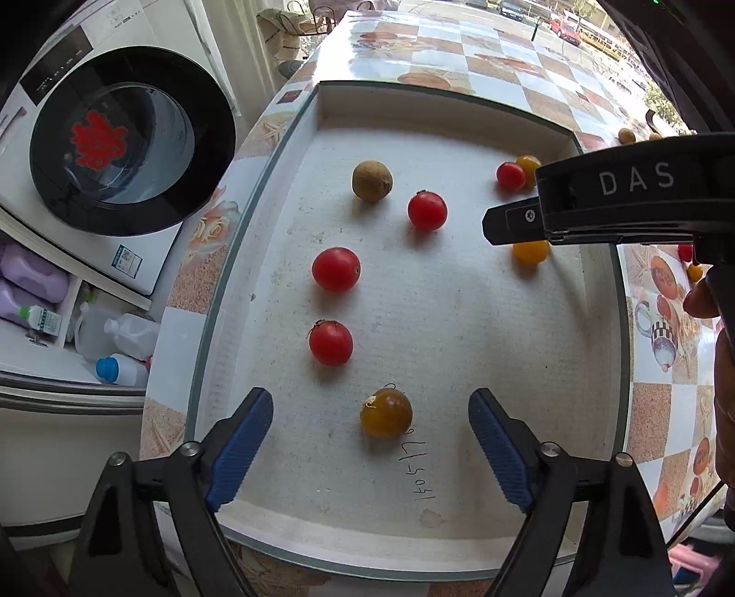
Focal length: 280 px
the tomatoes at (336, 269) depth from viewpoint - 0.131 meters
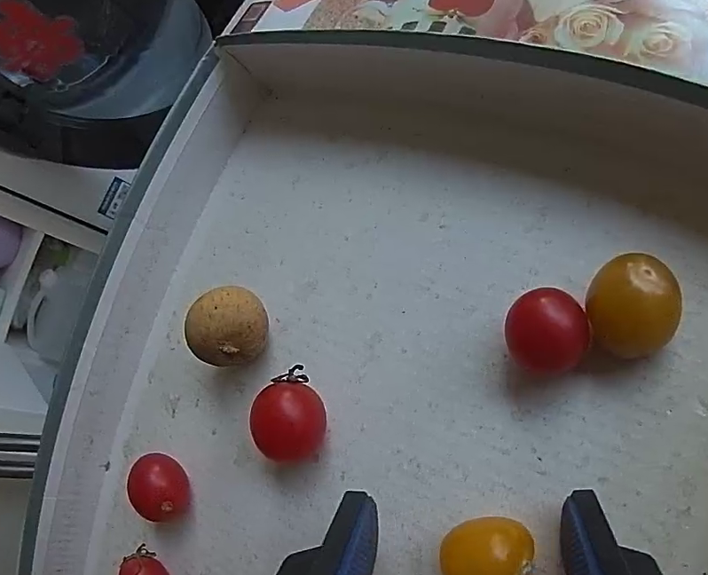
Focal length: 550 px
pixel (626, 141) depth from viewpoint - 0.127 meters
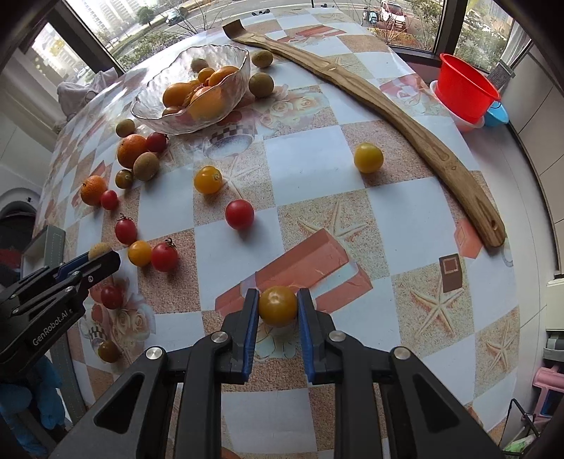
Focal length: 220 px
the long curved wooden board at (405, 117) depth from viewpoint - 0.138 meters
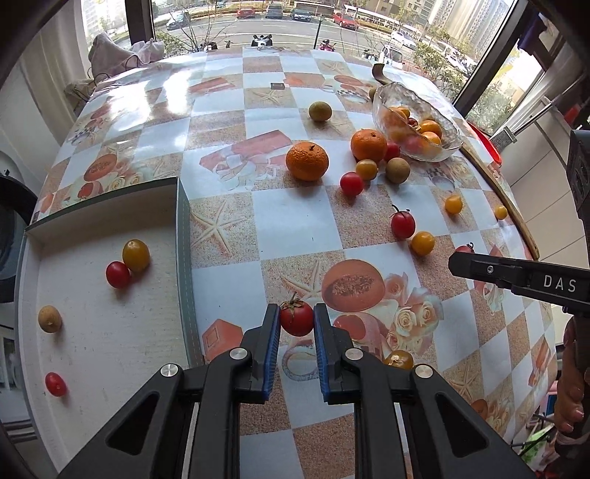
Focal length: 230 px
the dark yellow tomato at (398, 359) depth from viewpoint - 0.135 meters
